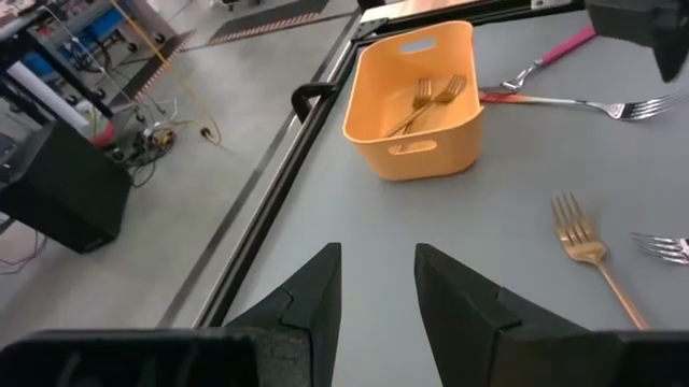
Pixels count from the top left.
1. Would a stick that only spans the distance from the camera to the metal fork @ (669, 248) be long enough to touch the pink-handled fork @ (508, 87) from the camera?
no
2. Which direction, left or right, would the pink-handled fork @ (508, 87) need to go to end up on the other side of the metal fork @ (669, 248) as seen by the camera?
right
3. If you faced the camera, which of your ears, left or right, would be farther from the metal fork @ (669, 248)?
right
4. If the camera may only move in a straight line, which of the pink-handled fork @ (508, 87) or the metal fork @ (669, 248) is the shorter trip to bump?
the metal fork
